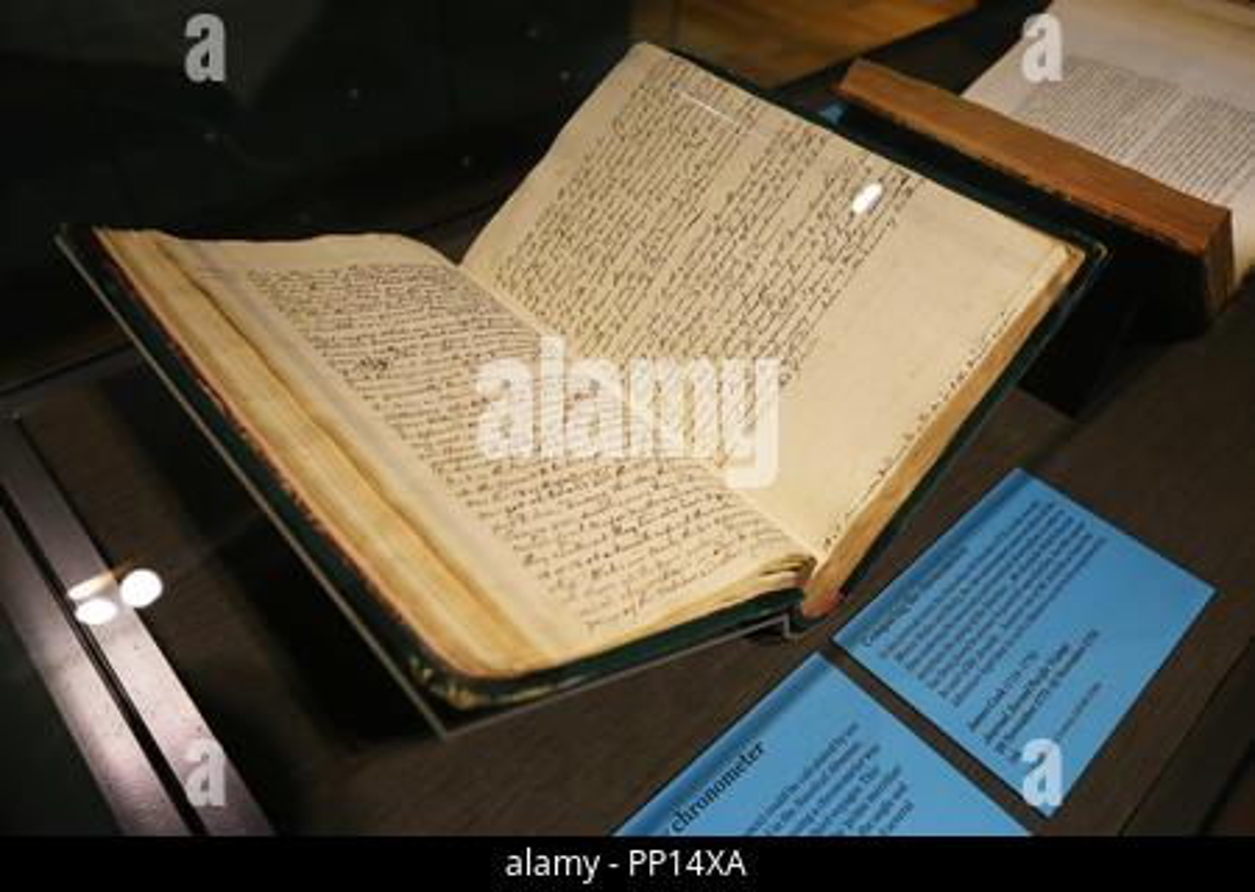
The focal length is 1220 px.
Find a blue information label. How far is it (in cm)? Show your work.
Position in the image: (821, 773)
Opposite edges: (667, 784), (1022, 829)
Size in pixels = √((1022 - 667)² + (829 - 784)²) = 358 px
Real size ≈ 14.9 cm
Depth = focal length × real size / size in pixels = 1220 × 14.9 / 358 = 50.8 cm
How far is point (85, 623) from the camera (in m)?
0.526
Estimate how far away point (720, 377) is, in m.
0.568
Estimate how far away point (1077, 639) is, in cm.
55.7
